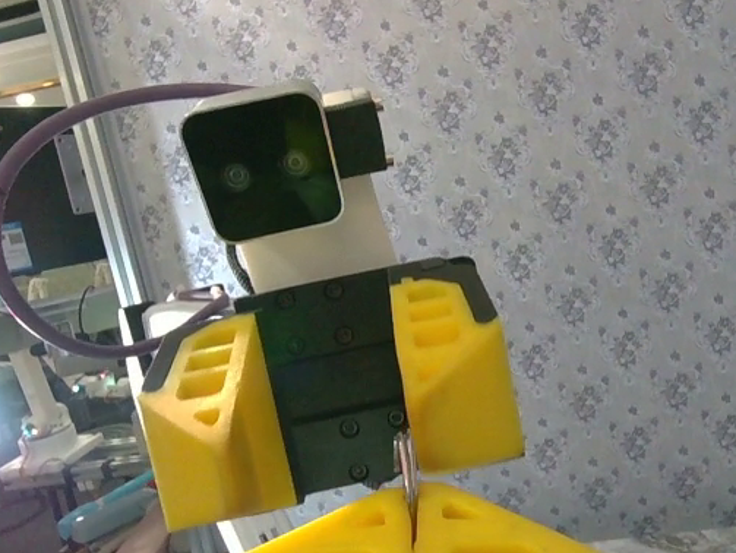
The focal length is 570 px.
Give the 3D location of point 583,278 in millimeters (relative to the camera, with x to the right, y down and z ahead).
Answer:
(266, 3, 691)

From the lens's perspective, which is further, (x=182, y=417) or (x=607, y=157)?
(x=607, y=157)

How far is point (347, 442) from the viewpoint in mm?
185

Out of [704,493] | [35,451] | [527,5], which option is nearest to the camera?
[527,5]

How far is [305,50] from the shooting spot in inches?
27.71

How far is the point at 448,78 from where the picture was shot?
681 mm

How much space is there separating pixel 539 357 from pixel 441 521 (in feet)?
2.213

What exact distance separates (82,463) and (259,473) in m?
1.337

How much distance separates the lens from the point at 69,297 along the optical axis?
3.101ft

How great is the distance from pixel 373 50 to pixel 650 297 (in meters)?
0.451

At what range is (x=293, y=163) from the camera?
0.592 feet

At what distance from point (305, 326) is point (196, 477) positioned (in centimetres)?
7.6

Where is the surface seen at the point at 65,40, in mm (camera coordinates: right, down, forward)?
(-365, -285, 722)

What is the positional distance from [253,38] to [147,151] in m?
0.198

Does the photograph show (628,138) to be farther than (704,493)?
No

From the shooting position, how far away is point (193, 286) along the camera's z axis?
2.546 feet

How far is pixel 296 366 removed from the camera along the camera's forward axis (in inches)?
7.36

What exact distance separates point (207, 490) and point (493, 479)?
705 mm

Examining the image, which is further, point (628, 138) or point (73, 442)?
point (73, 442)

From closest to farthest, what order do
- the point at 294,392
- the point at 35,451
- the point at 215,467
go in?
the point at 215,467 → the point at 294,392 → the point at 35,451

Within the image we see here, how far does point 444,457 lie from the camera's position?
112 millimetres

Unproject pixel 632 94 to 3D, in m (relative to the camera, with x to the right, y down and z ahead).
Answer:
(0.308, -0.212, 0.651)

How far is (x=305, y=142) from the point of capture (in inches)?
7.01
